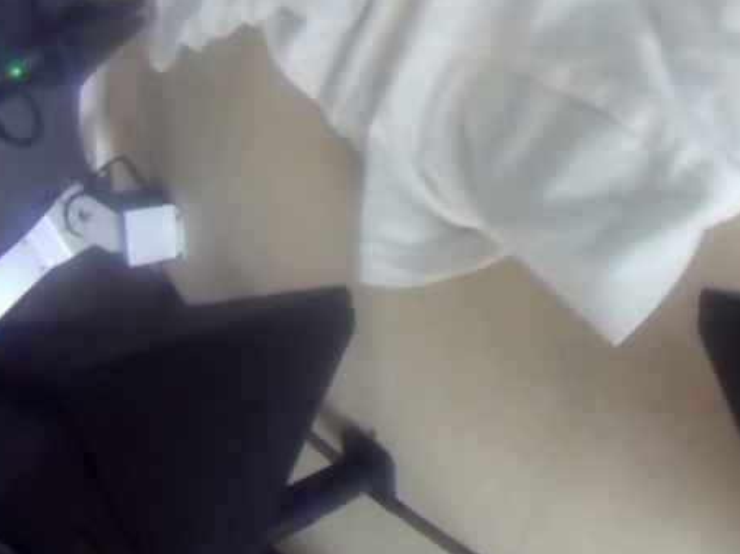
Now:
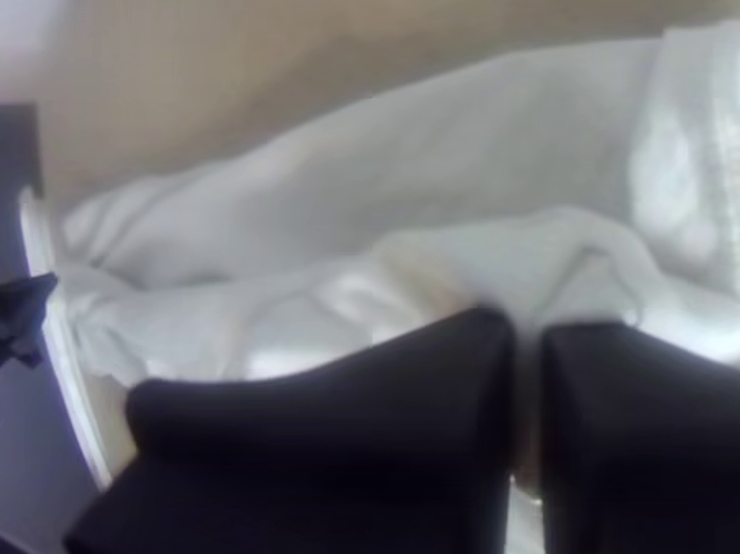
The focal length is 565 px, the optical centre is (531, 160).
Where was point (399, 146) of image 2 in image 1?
out of view
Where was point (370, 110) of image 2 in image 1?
out of view
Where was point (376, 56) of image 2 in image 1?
out of view
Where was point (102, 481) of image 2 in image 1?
[97, 92]
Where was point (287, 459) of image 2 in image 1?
on the gripper
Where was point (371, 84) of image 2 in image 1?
out of view
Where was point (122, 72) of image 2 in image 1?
out of view
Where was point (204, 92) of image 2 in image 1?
out of view
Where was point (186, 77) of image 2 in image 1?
out of view
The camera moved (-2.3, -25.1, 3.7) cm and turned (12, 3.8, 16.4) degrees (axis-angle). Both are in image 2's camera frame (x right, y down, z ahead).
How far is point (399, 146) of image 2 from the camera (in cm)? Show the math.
Match in image 1: out of view, so can't triangulate
Estimated depth ≈ 17.6 cm
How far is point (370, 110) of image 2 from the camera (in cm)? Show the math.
Match in image 1: out of view, so can't triangulate
Estimated depth ≈ 18.3 cm
